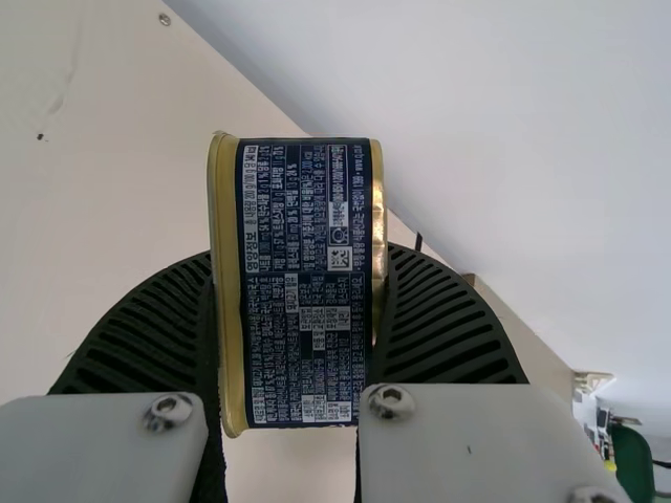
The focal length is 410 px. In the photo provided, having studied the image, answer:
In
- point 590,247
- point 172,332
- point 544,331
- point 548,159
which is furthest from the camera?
point 544,331

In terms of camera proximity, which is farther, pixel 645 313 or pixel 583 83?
pixel 645 313

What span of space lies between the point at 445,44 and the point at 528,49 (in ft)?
0.330

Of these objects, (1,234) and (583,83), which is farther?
(583,83)

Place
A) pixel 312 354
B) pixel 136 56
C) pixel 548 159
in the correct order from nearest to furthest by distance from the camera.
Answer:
pixel 312 354 < pixel 136 56 < pixel 548 159

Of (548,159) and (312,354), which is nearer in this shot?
(312,354)

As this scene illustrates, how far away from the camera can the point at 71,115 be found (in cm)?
40.4

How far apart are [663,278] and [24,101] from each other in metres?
1.070

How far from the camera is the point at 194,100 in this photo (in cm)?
51.5

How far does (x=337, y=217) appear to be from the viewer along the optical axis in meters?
0.108

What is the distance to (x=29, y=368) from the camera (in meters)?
0.362

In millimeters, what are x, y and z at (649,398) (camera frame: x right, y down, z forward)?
(1166, 571, 1505)

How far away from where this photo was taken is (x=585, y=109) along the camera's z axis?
54.5cm

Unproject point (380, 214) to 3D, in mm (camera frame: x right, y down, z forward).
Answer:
(12, -8, 109)

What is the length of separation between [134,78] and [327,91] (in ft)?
0.895

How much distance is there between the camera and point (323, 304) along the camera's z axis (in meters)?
0.110

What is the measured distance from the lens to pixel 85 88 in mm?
416

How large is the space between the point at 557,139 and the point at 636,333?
2.554 ft

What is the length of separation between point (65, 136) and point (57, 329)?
0.613ft

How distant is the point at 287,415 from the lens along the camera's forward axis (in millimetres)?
115

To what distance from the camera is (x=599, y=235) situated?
0.750 metres

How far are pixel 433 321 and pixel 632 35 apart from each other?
538mm

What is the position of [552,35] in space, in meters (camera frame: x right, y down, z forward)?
(0.253, -0.245, 0.472)
